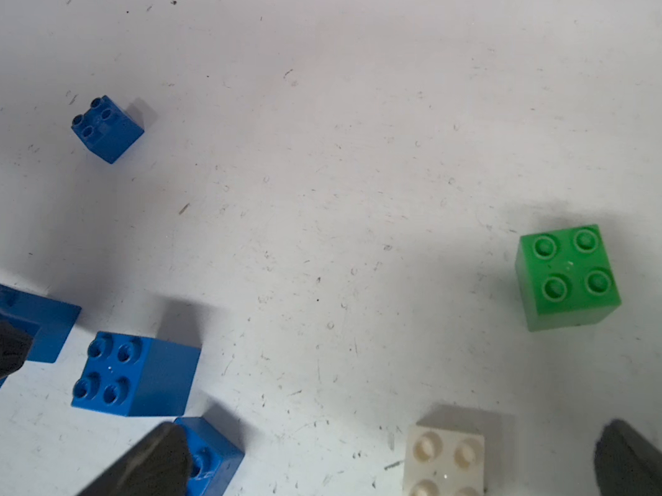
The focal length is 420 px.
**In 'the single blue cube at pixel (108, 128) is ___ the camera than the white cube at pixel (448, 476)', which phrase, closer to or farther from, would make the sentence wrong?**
closer to

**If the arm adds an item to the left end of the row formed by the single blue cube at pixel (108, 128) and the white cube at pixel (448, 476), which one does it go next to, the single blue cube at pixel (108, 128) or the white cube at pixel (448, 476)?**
the single blue cube

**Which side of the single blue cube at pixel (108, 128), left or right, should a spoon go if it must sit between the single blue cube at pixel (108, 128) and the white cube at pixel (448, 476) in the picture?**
right

